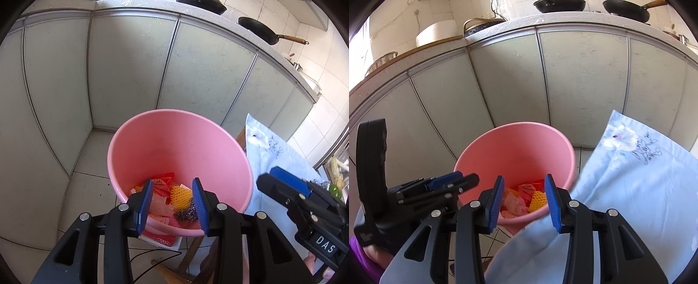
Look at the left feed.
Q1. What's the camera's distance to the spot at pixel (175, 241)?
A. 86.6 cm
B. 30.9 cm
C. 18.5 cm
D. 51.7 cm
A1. B

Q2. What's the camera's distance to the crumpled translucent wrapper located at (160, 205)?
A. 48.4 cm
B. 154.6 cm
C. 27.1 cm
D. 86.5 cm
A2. C

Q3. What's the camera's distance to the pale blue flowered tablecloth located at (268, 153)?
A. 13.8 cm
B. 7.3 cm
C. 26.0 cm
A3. C

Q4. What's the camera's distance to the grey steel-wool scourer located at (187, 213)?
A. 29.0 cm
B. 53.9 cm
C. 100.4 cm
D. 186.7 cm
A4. A

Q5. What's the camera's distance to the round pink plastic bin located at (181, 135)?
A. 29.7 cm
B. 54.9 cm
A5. A

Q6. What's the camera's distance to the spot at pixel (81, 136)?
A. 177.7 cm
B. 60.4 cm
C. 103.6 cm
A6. B

